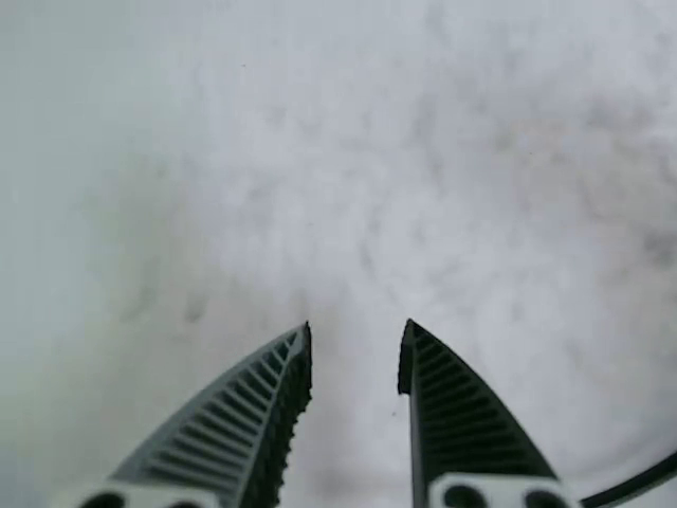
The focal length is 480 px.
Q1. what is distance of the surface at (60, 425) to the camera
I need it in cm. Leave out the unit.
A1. 17.2

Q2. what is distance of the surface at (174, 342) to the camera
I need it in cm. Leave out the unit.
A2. 16.6

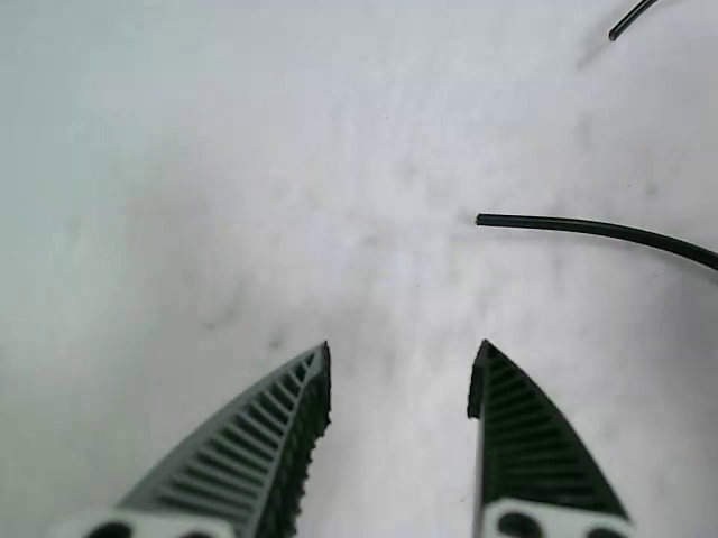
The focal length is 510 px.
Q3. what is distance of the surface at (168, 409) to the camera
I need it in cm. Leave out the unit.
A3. 17.1

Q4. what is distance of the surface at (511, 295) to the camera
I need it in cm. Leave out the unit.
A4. 16.5

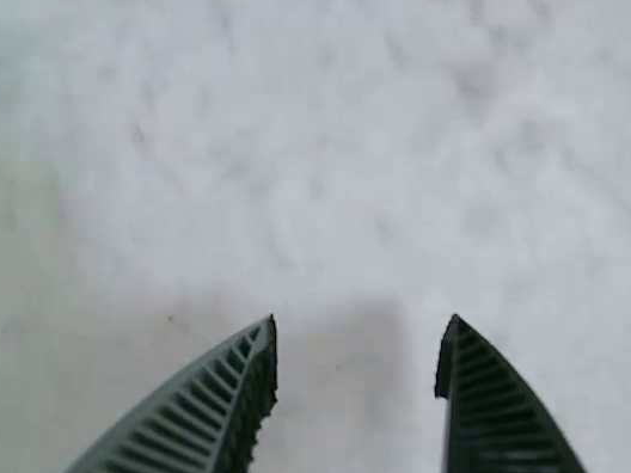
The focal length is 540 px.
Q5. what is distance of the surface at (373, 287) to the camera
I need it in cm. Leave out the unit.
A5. 12.8

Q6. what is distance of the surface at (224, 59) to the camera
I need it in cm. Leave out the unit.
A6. 13.6

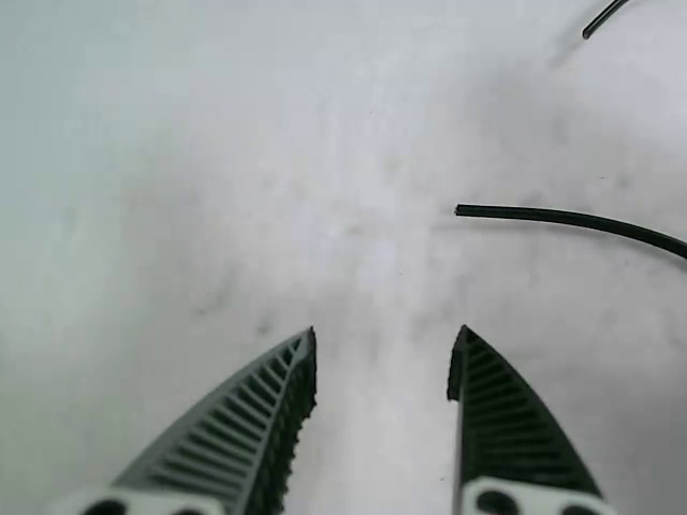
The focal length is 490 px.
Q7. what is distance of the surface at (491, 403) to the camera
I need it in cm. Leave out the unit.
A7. 9.8

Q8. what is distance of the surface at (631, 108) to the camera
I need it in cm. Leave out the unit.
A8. 17.3

